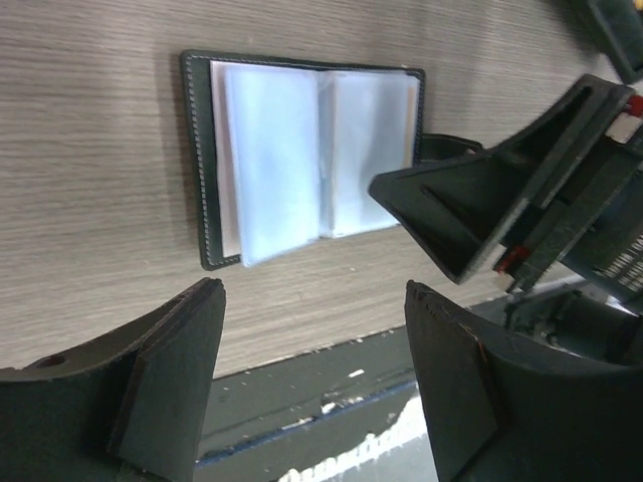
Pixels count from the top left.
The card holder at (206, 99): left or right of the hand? left
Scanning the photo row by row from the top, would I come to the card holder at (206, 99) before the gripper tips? yes
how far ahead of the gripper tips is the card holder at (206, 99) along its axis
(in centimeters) around 8.8 cm
